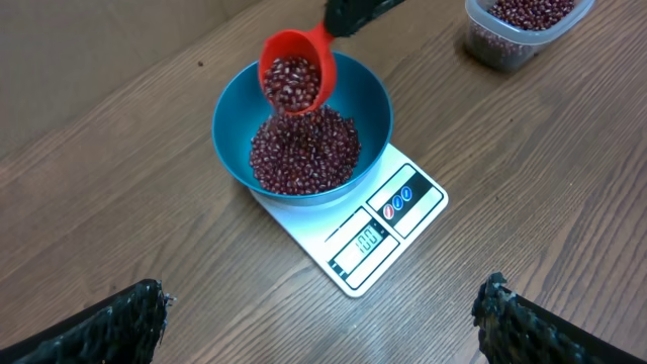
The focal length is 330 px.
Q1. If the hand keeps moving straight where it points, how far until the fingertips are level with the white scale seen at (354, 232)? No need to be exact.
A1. approx. 8 inches

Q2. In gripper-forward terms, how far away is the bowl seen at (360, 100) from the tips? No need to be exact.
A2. approx. 11 inches

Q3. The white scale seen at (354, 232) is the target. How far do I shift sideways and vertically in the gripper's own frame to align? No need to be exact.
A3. 1 inch right, then 5 inches down

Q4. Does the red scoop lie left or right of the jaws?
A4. left

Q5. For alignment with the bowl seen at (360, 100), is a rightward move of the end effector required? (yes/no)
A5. yes

